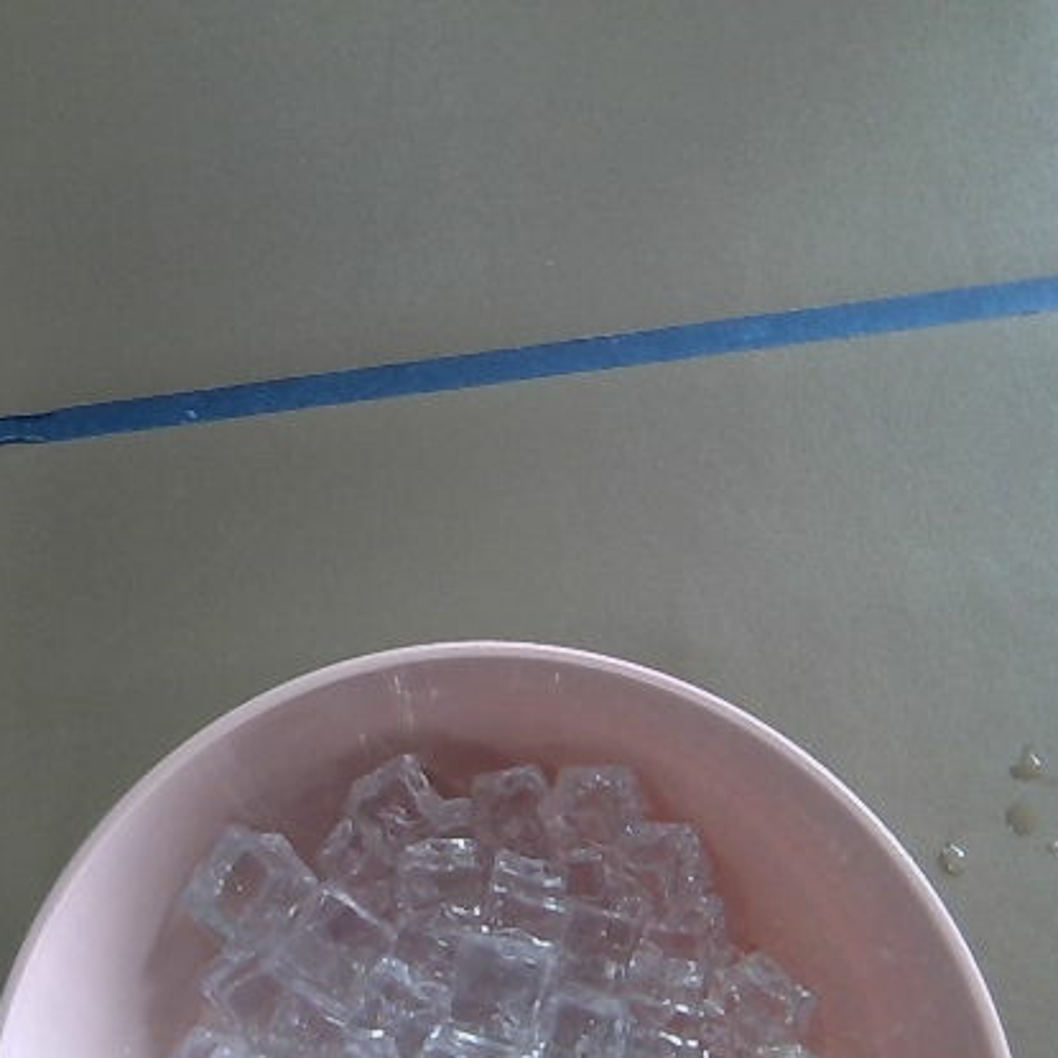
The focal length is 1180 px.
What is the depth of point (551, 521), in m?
0.346
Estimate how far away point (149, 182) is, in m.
0.370
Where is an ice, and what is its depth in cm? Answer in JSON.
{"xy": [251, 880], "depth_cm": 29.3}
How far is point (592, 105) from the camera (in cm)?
36.5
